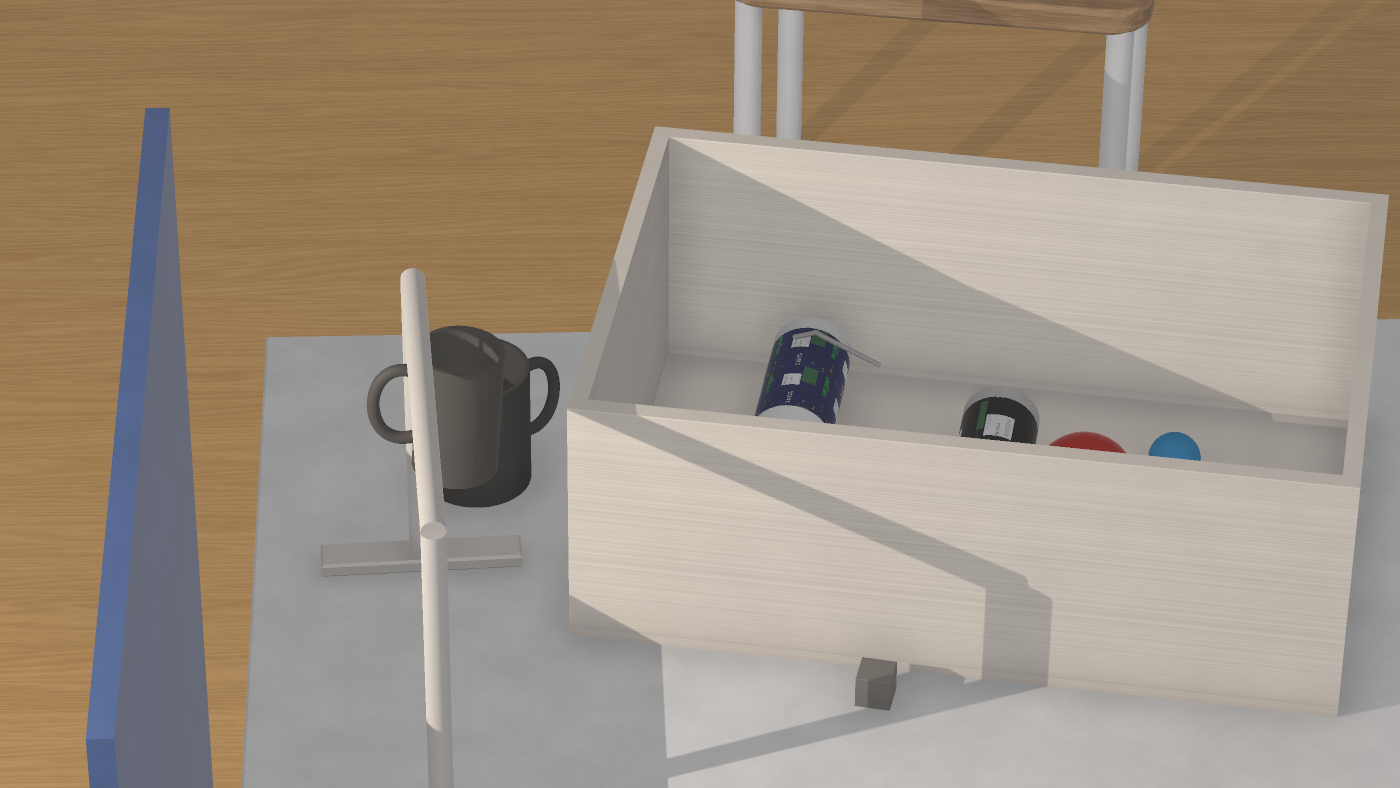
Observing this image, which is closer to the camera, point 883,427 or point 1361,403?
point 1361,403

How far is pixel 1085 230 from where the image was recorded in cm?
419.8

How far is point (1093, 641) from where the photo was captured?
395.2cm

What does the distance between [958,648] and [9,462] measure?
1.631 meters

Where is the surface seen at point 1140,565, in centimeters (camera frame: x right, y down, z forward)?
(33.4, 13.0, 390.2)

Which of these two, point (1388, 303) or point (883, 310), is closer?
point (883, 310)

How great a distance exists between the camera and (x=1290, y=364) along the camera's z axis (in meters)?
4.242

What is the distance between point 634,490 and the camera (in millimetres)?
3939

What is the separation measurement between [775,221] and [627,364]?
0.219m

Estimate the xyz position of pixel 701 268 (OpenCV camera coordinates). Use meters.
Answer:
(0.001, -0.104, 4.282)

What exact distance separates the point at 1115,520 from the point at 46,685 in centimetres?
150.1

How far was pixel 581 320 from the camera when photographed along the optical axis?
553.6cm

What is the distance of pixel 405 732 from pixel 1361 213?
885 millimetres

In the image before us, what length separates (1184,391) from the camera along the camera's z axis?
14.026ft

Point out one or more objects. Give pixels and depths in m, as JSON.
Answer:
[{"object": "block", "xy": [875, 683], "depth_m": 3.946}]

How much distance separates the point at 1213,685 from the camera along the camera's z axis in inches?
155.81

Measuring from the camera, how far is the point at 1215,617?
3919 millimetres

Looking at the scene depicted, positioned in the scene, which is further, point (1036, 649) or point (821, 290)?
point (821, 290)
